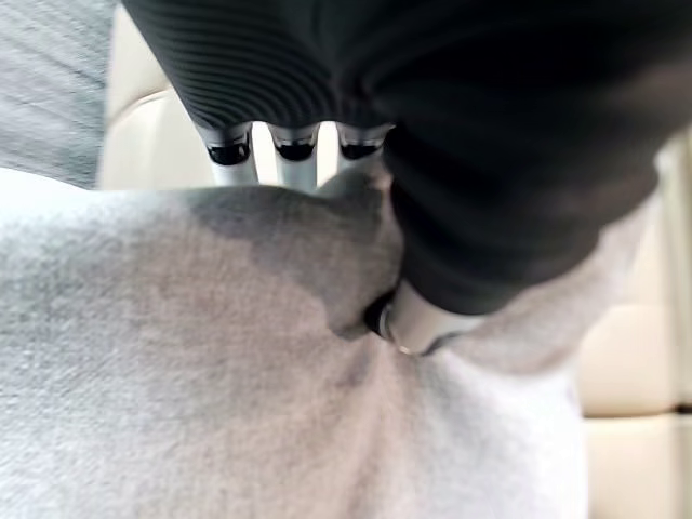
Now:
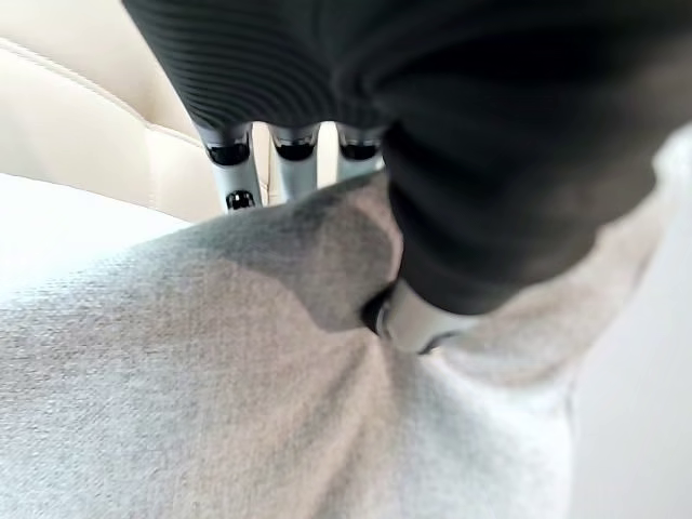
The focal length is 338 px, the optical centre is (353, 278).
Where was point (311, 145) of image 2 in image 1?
on the gripper
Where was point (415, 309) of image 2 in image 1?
moved
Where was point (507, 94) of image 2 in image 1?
on the gripper
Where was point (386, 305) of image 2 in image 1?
moved
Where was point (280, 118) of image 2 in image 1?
on the gripper
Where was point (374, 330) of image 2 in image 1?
moved
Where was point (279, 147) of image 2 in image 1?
on the gripper
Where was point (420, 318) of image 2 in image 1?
moved
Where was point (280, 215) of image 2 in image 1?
moved
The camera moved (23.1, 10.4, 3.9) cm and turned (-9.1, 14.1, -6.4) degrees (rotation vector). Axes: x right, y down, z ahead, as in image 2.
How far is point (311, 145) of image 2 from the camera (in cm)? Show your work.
Same point in image 1: it moves with the camera, so can't triangulate
Estimated depth ≈ 13.4 cm
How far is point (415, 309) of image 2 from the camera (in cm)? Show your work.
Same point in image 1: it moved, so can't triangulate
Estimated depth ≈ 9.5 cm
